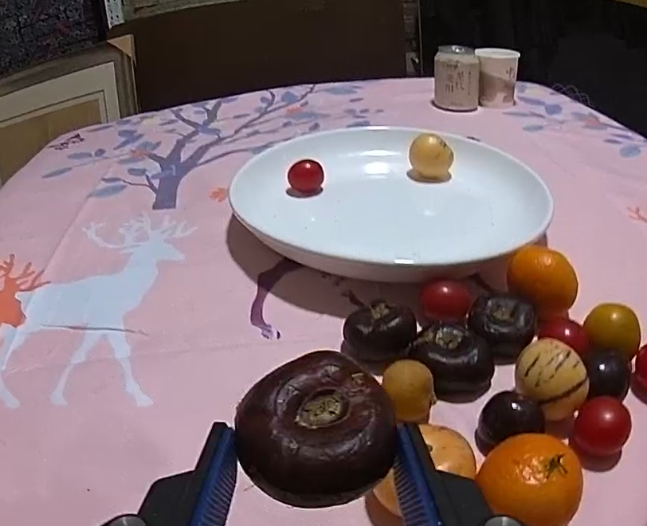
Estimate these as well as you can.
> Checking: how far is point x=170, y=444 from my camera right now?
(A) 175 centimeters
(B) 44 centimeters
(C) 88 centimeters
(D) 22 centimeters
(D)
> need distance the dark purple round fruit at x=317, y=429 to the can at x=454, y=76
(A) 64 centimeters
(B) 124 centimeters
(A)
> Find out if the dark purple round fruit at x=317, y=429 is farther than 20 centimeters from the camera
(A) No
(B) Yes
(A)
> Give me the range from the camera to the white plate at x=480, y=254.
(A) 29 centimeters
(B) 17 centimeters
(A)
